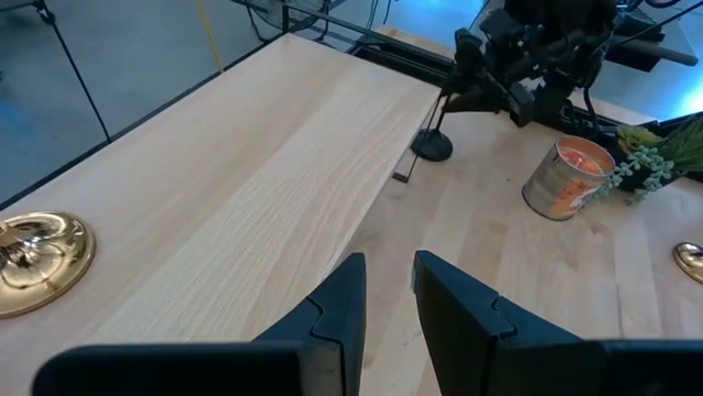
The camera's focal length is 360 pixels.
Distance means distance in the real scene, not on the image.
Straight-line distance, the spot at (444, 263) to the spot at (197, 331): 15.3 centimeters.
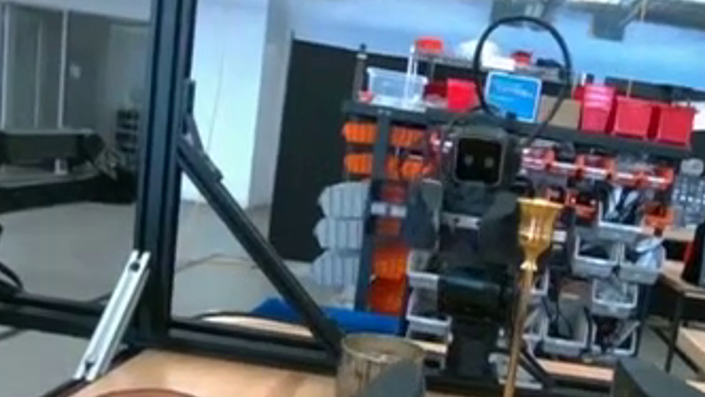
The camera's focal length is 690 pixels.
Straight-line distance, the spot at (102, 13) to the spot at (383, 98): 285.2 centimeters.
